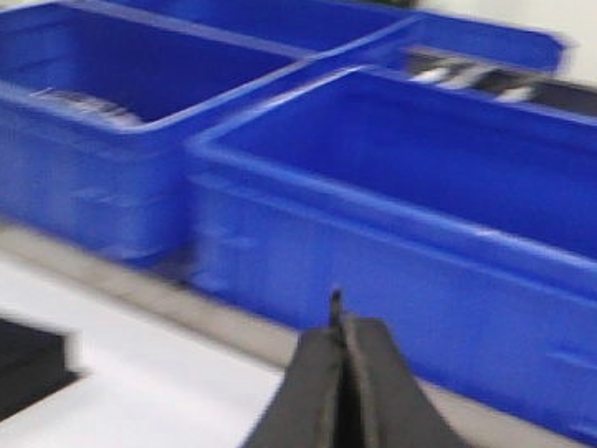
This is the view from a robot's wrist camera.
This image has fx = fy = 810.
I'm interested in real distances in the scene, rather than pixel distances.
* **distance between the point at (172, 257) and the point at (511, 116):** 392 mm.
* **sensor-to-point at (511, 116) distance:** 875 mm.
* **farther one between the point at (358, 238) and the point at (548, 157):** The point at (548, 157).
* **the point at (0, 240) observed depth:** 881 mm.
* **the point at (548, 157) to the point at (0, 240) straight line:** 590 mm.
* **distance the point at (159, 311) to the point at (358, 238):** 235 mm.
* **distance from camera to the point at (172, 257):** 836 mm.
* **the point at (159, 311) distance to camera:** 795 mm.
